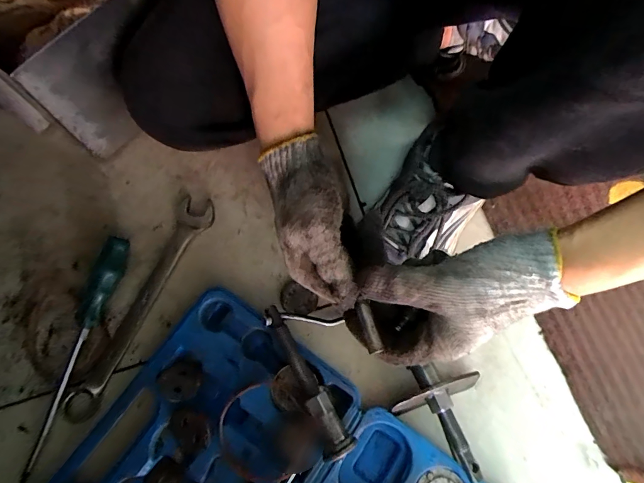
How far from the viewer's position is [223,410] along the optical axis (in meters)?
0.361

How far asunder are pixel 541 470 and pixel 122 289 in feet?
1.558

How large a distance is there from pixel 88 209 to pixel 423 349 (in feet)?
1.322

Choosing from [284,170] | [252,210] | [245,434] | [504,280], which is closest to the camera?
[504,280]

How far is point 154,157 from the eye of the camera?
470mm

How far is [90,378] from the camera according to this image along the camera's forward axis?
0.384 metres

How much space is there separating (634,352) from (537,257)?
0.281 metres

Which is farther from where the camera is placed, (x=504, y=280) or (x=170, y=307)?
(x=170, y=307)

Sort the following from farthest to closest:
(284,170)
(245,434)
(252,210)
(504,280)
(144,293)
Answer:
(252,210) → (144,293) → (245,434) → (284,170) → (504,280)

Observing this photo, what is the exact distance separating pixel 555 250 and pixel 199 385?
333mm

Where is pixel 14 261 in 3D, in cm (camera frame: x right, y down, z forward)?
(-33.8, 2.2, 42.0)

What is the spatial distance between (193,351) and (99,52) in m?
0.307

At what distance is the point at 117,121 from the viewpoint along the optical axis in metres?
0.438

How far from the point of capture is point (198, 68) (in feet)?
1.144

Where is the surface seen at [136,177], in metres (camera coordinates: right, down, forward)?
(-0.225, -0.078, 0.462)

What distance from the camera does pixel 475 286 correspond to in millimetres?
255

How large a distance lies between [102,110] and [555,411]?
22.79 inches

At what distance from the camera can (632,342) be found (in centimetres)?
41.6

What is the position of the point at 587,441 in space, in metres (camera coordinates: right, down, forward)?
(0.274, 0.207, 0.395)

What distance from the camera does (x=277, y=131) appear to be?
30.2 centimetres

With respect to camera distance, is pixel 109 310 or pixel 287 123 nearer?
pixel 287 123

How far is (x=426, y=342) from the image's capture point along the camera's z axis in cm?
27.3

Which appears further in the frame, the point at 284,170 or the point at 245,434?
the point at 245,434
